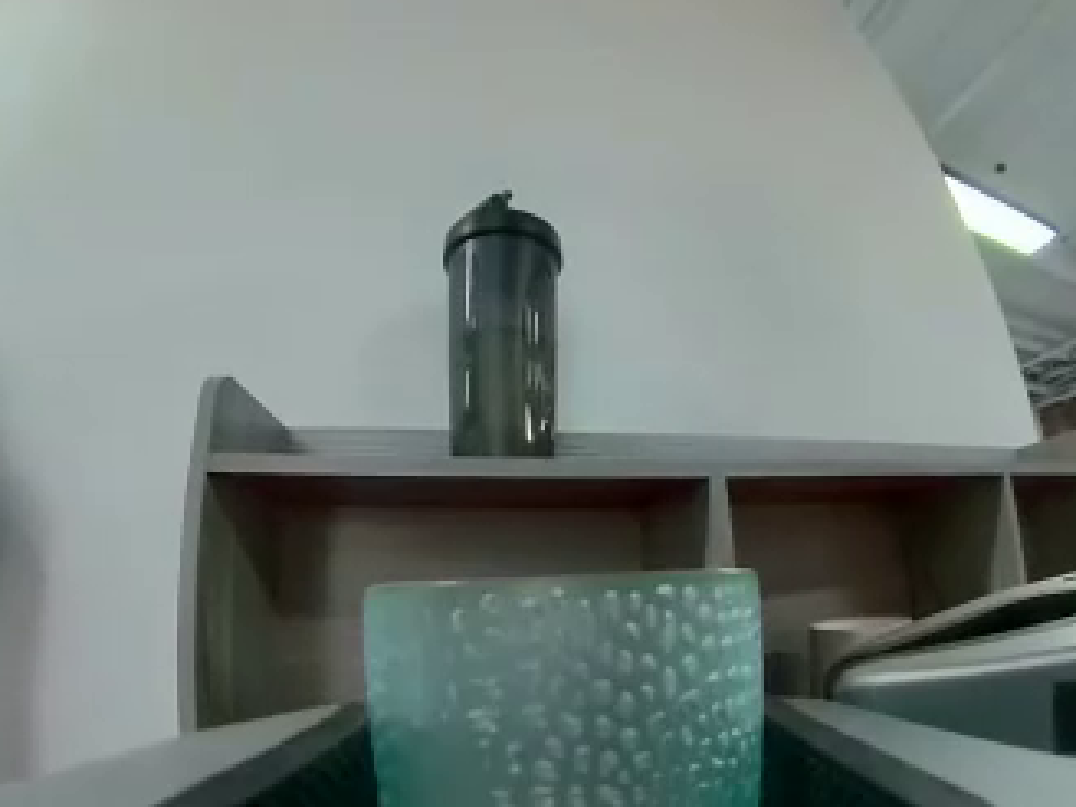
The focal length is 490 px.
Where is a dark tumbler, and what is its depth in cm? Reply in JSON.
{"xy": [500, 250], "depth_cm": 32.0}
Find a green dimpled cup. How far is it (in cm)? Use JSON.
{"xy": [565, 733], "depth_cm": 7.9}
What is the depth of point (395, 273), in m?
0.432
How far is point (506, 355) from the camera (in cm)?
31.4
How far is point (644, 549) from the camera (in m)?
0.404
